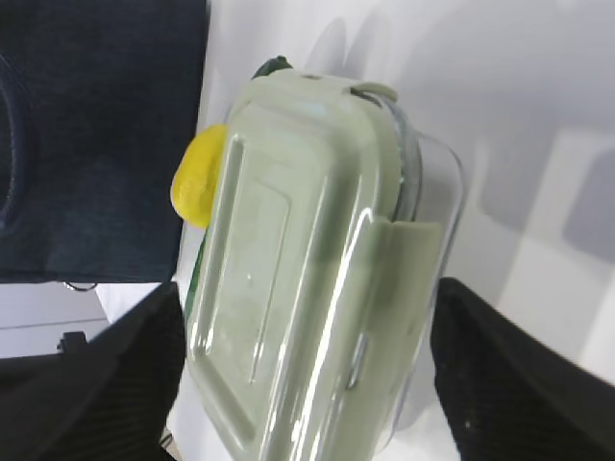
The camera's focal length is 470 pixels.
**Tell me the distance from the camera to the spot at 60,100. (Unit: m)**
Approx. 0.306 m.

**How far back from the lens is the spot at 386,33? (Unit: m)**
Approx. 0.197 m.

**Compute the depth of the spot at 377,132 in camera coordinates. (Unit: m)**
Approx. 0.123 m.

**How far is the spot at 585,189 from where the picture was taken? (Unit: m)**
Approx. 0.131 m.

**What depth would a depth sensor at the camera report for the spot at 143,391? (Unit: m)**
Approx. 0.093 m.

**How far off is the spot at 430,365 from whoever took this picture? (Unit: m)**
Approx. 0.173 m.

